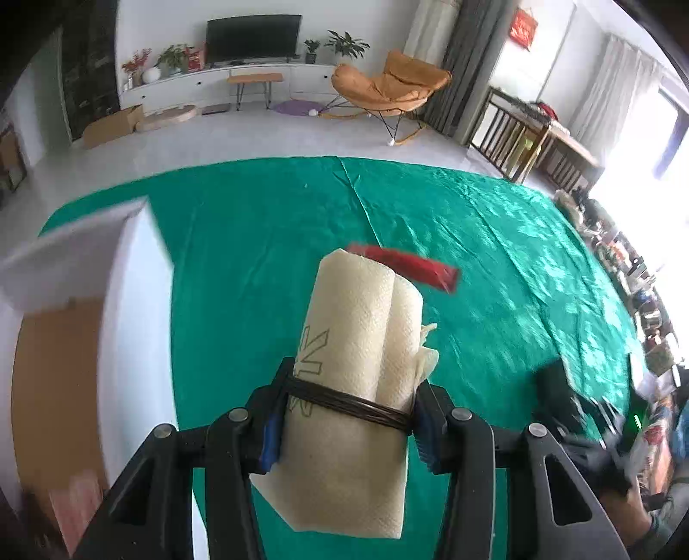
Is distance camera to the surface at 291,253 smaller than 50 centimetres? Reply YES or NO. -> YES.
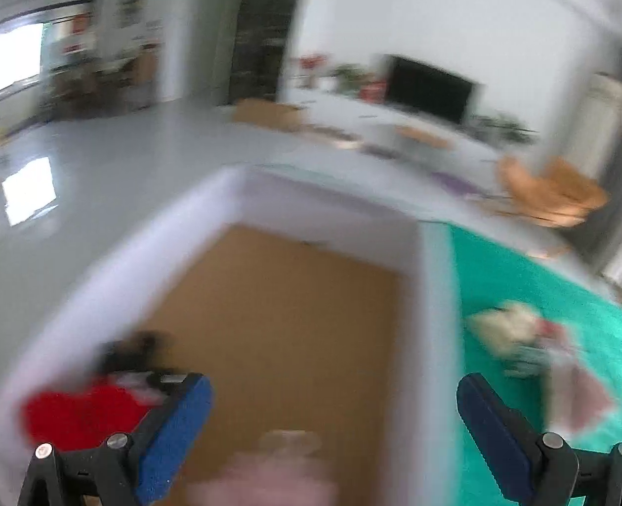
Is distance camera to the surface at 126,194 smaller than 400 centimetres? Reply YES or NO. -> YES.
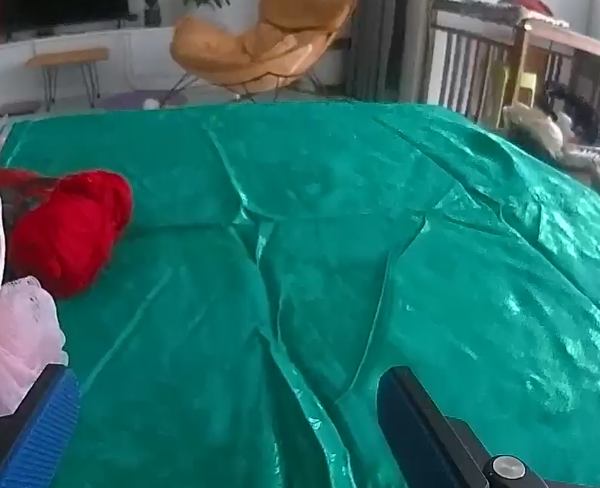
Is distance camera to the surface at 333,471 smaller than 9 centimetres? Reply YES or NO. -> NO.
